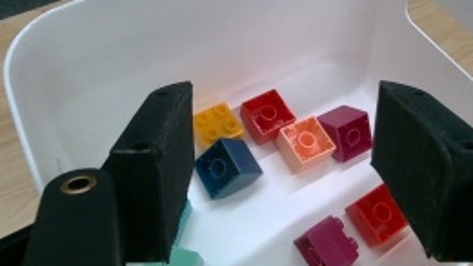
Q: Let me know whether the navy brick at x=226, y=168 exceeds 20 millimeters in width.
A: yep
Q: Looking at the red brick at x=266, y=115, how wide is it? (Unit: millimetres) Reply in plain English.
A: My estimate is 36 millimeters.
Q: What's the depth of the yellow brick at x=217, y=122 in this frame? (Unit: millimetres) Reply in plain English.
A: 298 millimeters or so.
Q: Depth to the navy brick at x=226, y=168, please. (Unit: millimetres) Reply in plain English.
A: I'd say 276 millimeters.
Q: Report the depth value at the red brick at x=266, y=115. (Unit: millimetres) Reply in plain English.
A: 314 millimeters.
